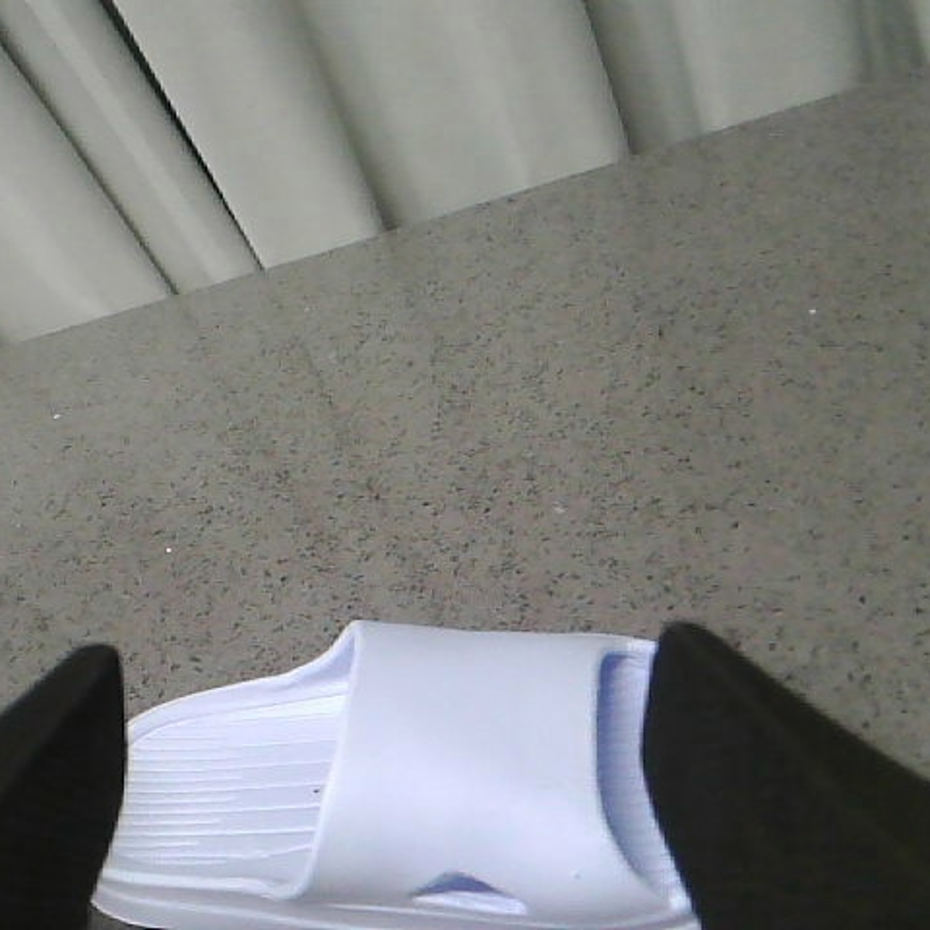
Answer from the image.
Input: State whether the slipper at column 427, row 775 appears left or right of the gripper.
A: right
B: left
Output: A
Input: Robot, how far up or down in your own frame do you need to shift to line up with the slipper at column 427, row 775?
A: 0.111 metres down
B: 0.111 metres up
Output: A
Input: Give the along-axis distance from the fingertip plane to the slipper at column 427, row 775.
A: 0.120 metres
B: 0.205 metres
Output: A
